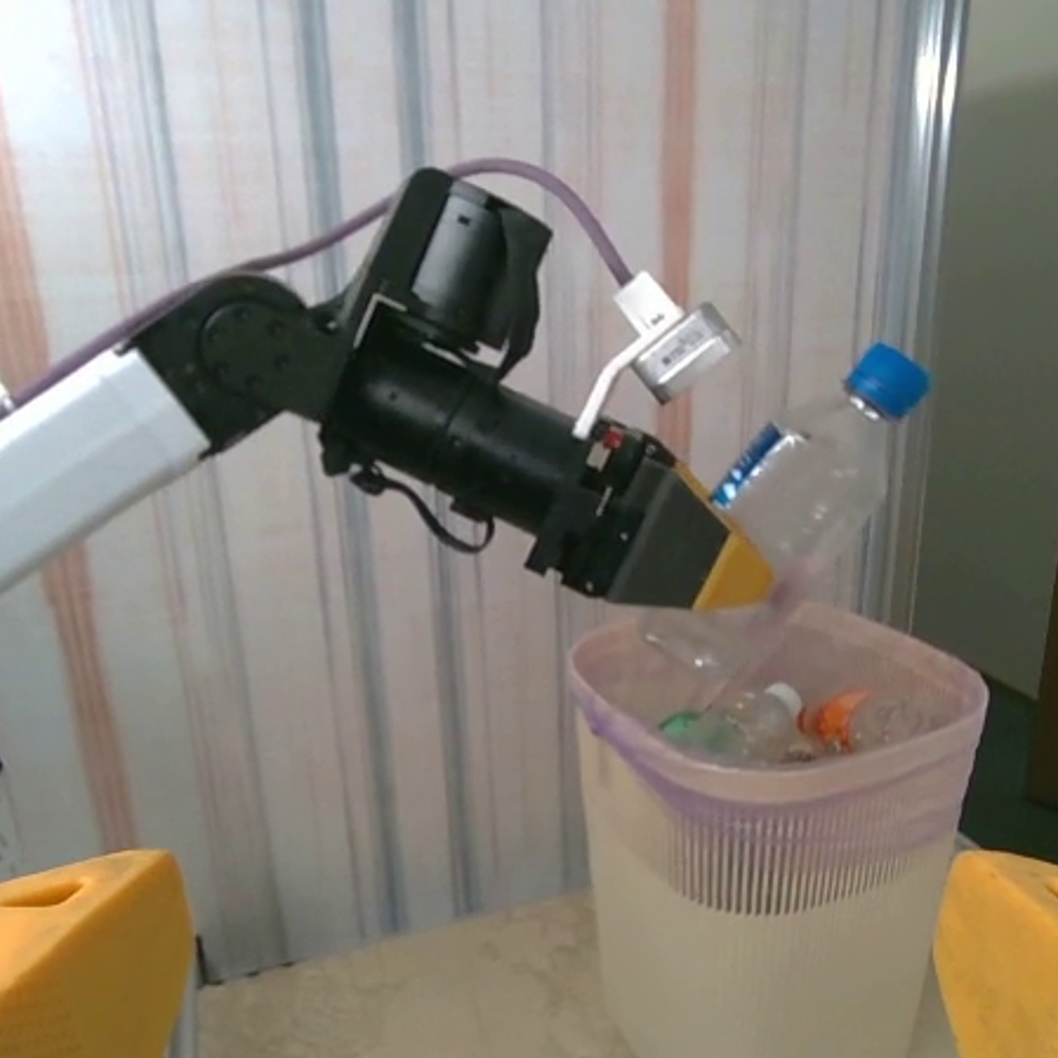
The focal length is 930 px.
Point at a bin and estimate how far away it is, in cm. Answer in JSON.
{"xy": [766, 896], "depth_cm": 54.9}
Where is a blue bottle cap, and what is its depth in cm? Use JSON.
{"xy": [887, 378], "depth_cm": 39.0}
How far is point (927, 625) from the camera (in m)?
3.130
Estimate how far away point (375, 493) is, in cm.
45.7
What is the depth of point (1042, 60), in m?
2.375
